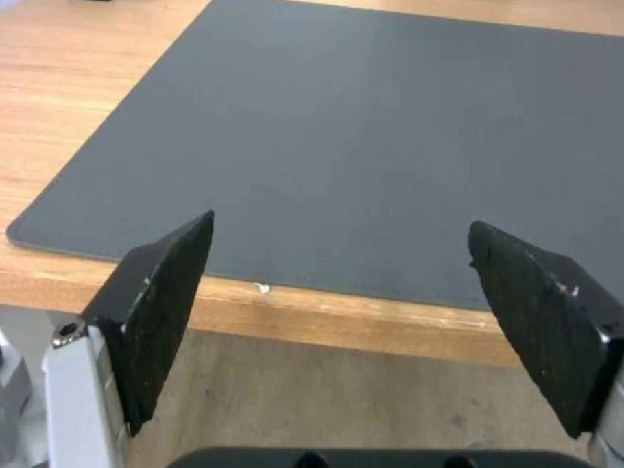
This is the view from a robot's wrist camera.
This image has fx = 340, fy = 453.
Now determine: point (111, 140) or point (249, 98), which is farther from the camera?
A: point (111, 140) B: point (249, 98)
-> B
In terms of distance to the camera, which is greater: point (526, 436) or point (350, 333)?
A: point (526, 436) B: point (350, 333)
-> A
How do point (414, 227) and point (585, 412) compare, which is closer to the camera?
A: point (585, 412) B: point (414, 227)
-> A
